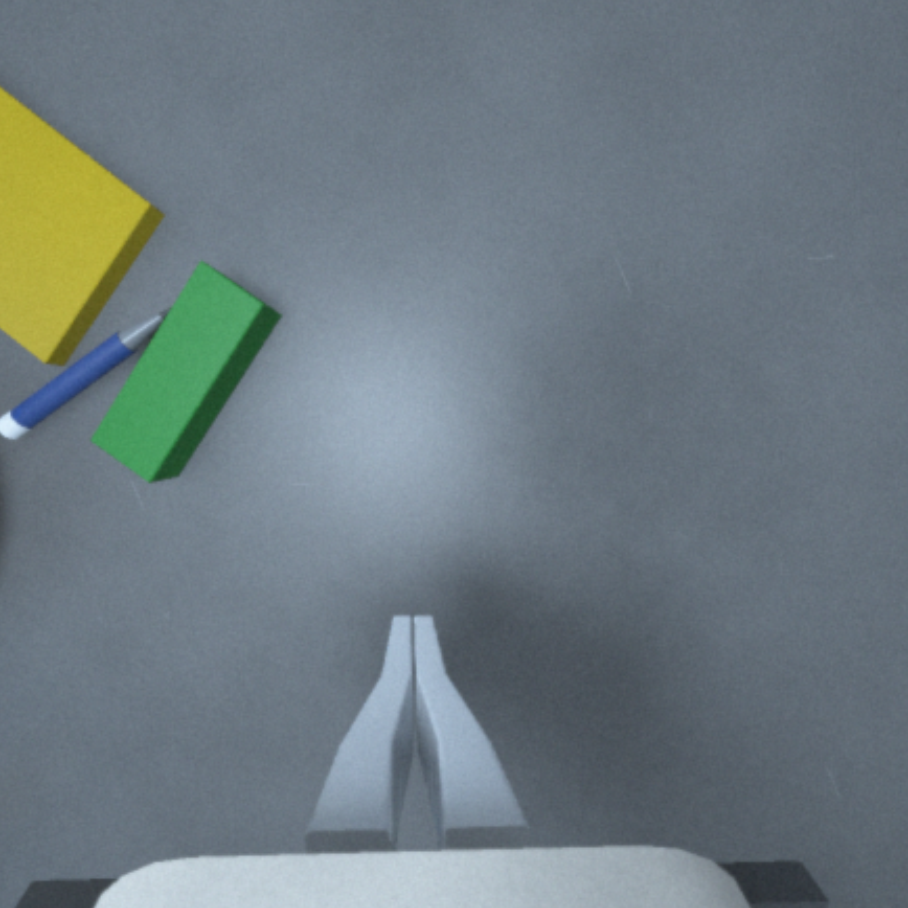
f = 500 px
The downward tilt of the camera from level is 86 degrees.
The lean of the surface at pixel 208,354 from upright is 90 degrees.
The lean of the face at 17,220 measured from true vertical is 90 degrees.
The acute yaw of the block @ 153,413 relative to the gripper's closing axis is 54 degrees.
